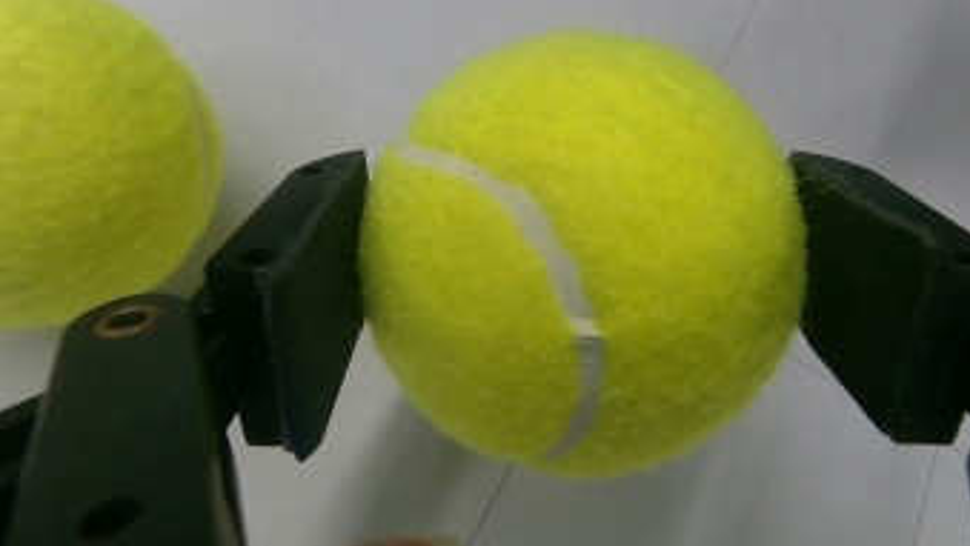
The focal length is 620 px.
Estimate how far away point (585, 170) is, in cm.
6.4
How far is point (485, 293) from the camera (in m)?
0.07
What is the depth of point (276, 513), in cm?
13.0
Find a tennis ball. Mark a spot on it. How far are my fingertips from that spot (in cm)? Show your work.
Where the fingertips would meet: at (562, 222), depth ≈ 10.8 cm
Tennis ball: at (582, 227), depth ≈ 6.3 cm
Ahead = object depth - fingertip depth = 6.3 - 10.8 = -4.5 cm
Right of the fingertips ≈ 0.0 cm
Down from the fingertips ≈ 0.2 cm
Total distance = sqrt(ahead^2 + right^2 + down^2) = sqrt((-4.5)^2 + 0.0^2 + 0.2^2) = 4.5 cm
